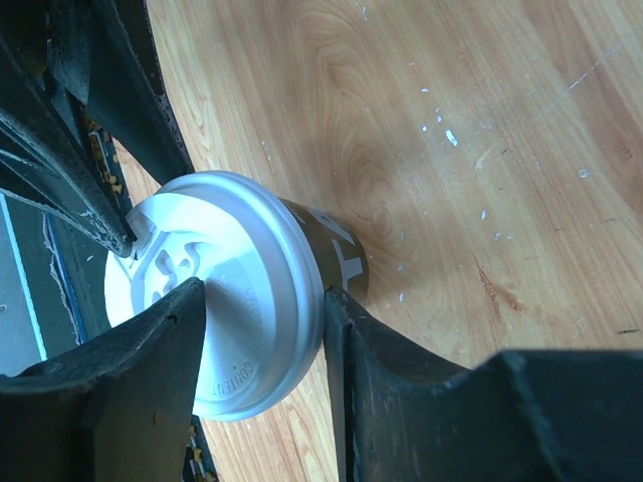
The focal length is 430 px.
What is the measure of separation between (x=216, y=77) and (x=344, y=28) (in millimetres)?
86

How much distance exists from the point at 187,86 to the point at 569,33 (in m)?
0.208

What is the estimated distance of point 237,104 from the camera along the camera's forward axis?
0.841ft

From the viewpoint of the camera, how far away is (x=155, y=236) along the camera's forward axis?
143mm

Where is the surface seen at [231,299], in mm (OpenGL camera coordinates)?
(-29, -18, -134)

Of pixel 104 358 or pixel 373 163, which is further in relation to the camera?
pixel 373 163

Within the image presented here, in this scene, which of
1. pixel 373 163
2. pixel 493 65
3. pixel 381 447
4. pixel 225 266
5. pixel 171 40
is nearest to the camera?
pixel 381 447

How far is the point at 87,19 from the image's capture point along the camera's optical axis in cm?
12.9

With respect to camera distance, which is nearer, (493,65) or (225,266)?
(225,266)

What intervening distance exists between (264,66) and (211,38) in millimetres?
47

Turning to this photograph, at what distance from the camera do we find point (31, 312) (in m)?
0.360

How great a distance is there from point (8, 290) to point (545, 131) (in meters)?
0.439

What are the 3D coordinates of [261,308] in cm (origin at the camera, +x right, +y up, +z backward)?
(-1.8, -2.0, -12.9)

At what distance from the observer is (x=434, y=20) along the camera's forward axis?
0.673ft

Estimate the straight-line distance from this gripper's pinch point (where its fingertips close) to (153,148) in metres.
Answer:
0.068

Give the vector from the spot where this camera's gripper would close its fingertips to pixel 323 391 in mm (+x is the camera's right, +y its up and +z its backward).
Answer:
(20, -66, -92)

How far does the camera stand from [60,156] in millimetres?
118

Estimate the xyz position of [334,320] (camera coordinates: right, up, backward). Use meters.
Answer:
(0.003, -0.021, -0.116)

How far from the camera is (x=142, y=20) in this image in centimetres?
13.4

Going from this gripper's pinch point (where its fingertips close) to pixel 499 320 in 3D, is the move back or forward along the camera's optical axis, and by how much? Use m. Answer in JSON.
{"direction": "forward", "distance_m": 0.052}

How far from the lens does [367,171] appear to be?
8.79 inches

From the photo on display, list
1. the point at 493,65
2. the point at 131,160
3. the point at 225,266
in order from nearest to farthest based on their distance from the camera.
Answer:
the point at 225,266, the point at 493,65, the point at 131,160

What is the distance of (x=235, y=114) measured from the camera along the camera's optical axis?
25.7 cm

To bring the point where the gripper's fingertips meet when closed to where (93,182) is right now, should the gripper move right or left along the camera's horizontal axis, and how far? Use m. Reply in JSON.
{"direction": "left", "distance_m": 0.051}

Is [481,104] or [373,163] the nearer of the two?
[481,104]

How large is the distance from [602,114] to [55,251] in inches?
14.74

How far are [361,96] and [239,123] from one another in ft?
0.253
